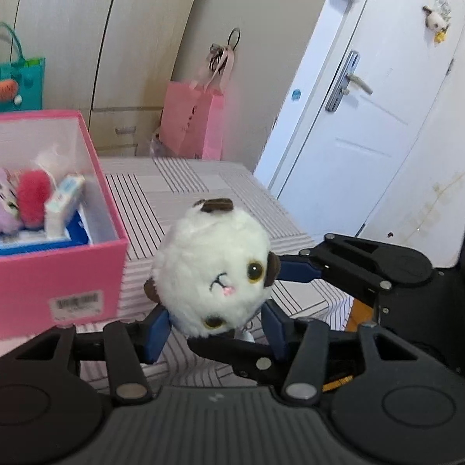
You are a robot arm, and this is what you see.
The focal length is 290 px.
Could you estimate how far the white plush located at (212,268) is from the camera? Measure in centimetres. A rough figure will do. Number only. 14
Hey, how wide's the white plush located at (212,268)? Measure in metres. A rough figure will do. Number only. 0.07
